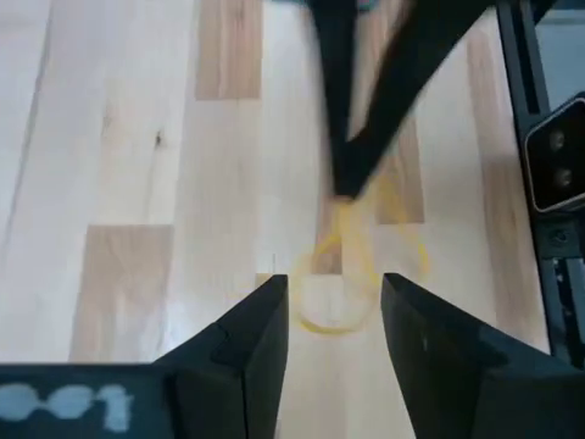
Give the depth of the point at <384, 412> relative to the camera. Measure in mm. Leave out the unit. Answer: 179
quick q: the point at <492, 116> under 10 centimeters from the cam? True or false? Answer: False
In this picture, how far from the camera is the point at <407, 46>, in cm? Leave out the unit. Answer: 10.8
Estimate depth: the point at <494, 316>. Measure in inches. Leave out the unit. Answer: 7.4
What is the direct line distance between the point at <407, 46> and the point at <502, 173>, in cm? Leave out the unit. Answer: 13.0
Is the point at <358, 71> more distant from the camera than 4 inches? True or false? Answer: True
